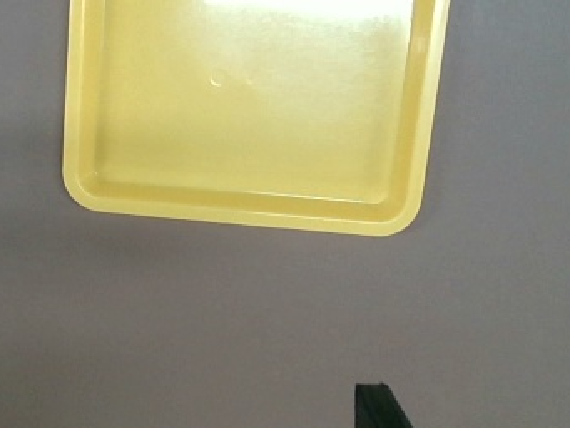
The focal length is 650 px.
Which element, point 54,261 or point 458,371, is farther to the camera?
point 458,371

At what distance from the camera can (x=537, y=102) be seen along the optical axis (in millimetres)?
622

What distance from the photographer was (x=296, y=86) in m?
0.604

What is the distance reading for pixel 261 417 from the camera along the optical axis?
2.245 feet

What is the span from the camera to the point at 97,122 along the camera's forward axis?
0.598m

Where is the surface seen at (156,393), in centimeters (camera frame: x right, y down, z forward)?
(-13.4, 18.4, 67.0)

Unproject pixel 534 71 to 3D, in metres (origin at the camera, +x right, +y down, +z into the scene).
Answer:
(0.227, -0.133, 0.615)

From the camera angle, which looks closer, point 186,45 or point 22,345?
point 186,45

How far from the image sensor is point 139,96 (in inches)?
23.44

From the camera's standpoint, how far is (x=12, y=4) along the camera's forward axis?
56.4cm

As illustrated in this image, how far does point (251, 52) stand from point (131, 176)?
0.165 meters

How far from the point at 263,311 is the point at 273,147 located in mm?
165

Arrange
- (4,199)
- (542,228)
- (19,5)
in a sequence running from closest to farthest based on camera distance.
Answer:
1. (19,5)
2. (4,199)
3. (542,228)

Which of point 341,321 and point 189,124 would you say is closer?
point 189,124

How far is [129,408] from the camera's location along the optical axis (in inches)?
26.48

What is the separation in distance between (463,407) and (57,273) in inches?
16.99

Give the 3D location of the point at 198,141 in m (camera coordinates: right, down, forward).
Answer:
(-0.083, -0.070, 0.610)

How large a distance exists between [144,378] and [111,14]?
0.365m

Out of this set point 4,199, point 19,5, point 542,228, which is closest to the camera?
point 19,5

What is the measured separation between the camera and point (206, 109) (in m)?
0.603

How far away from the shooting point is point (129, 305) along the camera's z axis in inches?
25.36

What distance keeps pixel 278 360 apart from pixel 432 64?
324mm

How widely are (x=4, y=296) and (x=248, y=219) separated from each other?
26.3cm
